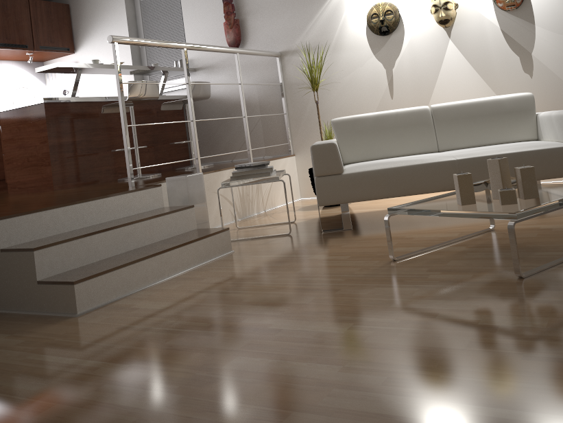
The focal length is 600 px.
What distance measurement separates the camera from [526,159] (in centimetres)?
370

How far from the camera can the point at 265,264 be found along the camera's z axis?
130 inches

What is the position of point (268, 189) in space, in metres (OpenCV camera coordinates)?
(-0.12, -0.20, 5.57)

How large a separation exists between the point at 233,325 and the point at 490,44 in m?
3.71

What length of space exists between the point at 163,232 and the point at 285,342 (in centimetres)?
171

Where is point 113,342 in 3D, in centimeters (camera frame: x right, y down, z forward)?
(-62, 47, 230)

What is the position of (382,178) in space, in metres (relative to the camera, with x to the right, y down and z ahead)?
(0.63, -0.21, 3.79)

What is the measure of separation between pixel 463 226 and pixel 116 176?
3.36 meters

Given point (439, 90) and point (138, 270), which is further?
point (439, 90)

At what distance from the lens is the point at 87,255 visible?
3099 mm

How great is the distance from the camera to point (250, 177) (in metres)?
4.14

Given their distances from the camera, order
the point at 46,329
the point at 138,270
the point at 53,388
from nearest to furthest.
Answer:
the point at 53,388, the point at 46,329, the point at 138,270

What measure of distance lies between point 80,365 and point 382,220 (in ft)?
8.35

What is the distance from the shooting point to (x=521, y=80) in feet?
16.0

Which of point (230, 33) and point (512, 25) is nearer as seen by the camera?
point (512, 25)

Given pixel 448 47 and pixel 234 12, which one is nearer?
pixel 448 47

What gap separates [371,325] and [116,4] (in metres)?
6.00

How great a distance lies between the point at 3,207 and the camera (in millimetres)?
3667

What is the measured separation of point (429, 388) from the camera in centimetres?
161

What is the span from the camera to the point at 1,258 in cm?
296

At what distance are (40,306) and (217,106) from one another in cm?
390

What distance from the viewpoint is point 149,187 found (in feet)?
12.6

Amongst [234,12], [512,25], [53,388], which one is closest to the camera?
[53,388]
